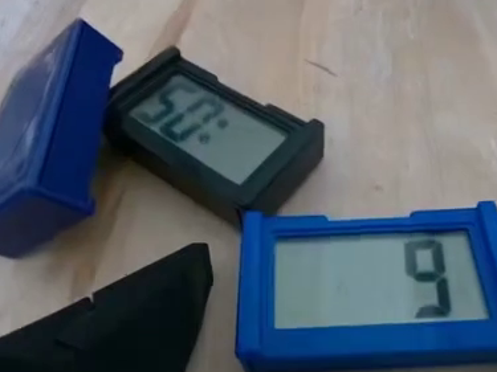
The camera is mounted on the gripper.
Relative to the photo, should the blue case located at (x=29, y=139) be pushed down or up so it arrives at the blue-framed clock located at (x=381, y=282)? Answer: down
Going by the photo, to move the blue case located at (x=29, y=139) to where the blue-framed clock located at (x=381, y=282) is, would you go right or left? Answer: right
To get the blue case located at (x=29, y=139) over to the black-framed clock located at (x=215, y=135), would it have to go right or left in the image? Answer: right
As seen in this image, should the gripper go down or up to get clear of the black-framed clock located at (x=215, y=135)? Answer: down
